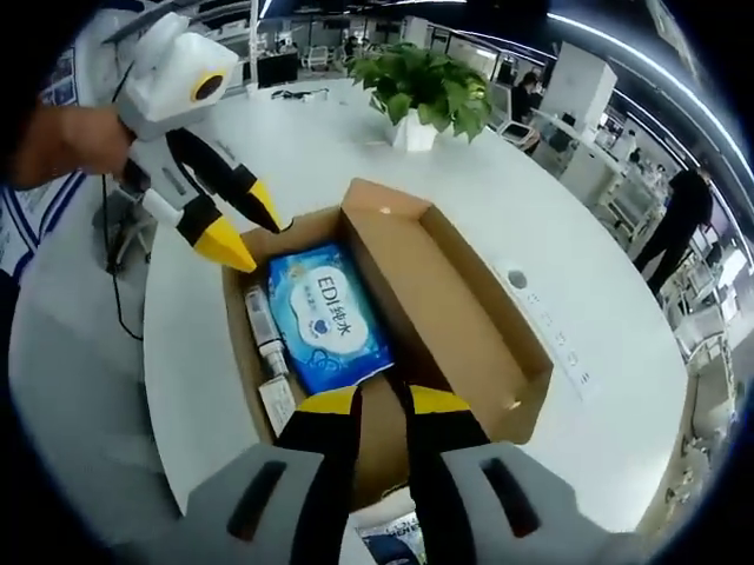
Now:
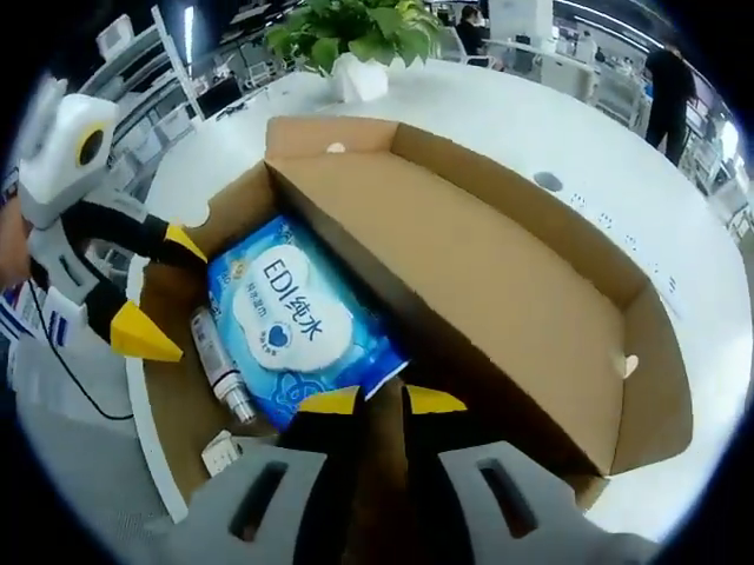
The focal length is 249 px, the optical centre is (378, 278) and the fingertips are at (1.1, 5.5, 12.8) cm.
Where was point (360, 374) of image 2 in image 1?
[366, 362]
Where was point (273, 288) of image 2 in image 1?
[323, 296]
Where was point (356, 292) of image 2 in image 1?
[374, 314]
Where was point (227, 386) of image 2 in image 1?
[272, 348]
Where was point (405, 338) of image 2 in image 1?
[395, 349]
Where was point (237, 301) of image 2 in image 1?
[295, 295]
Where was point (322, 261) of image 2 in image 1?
[357, 288]
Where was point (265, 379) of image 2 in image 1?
[304, 349]
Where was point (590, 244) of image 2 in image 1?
[520, 332]
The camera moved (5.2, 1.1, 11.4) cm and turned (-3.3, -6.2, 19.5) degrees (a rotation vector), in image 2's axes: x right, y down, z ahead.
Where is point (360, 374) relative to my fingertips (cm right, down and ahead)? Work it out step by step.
In image 1: (366, 362)
Lens distortion: small
With the camera's turn undone = (366, 362) rotated by (3.3, 6.2, -19.5) degrees = (418, 342)
Parallax in x = 418 − 360 = 58 px
Pixels from centre = 418 − 378 = 40 px
Depth = (focal length × move right − pixels from centre × move ahead) ÷ parallax = (249 × 5.2 − 40 × 11.4) ÷ 58 = (1294.8 − 456) ÷ 58 = 838.8 ÷ 58 = 14.5 cm
Right of the camera ≈ -1.1 cm
Down from the camera ≈ 5.8 cm
Offset = (right, down, depth) − fingertips = (-1.1, 5.8, 14.5) − (1.1, 5.5, 12.8) = (-2.2, 0.3, 1.7) cm
Would closing now pinch that exact spot? no
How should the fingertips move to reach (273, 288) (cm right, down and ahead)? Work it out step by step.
In image 1: (323, 296)
Lens distortion: small
With the camera's turn undone = (323, 296) rotated by (3.3, 6.2, -19.5) degrees = (357, 294)
Parallax in x = 357 − 273 = 84 px
Pixels from centre = 357 − 378 = -21 px
Depth = (focal length × move right − pixels from centre × move ahead) ÷ parallax = (249 × 5.2 − (-21) × 11.4) ÷ 84 = (1294.8 − (-239.4)) ÷ 84 = 1534.2 ÷ 84 = 18.3 cm
Right of the camera ≈ -8.1 cm
Down from the camera ≈ 0.8 cm
Offset = (right, down, depth) − fingertips = (-8.1, 0.8, 18.3) − (1.1, 5.5, 12.8) = (-9.2, -4.7, 5.5) cm
Would closing now pinch that exact spot? no
